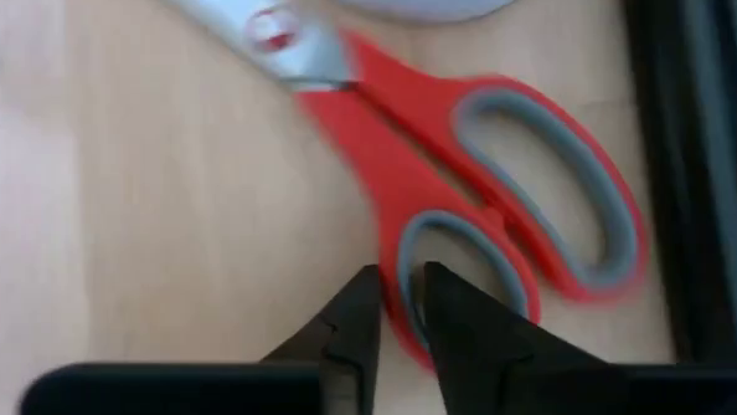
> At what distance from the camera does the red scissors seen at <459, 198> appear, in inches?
3.7 in
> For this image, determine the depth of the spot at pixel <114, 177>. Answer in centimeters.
8.5 cm
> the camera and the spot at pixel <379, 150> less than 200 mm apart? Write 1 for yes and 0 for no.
1
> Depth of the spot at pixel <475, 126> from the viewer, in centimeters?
9.6 cm
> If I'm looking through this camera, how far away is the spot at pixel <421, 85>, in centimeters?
9.4 cm
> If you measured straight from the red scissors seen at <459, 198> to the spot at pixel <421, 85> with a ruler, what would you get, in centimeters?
2.8 cm
